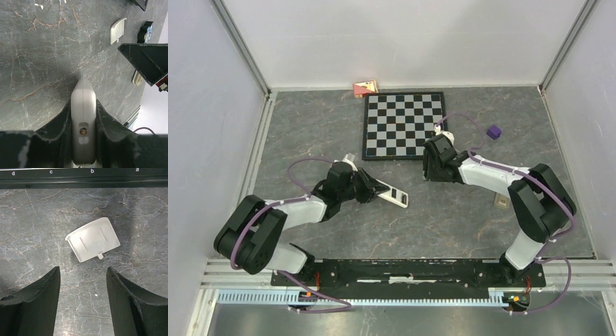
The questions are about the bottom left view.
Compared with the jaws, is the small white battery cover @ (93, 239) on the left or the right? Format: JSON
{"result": "right"}
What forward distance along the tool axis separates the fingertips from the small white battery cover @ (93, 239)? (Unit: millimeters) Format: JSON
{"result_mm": 28}
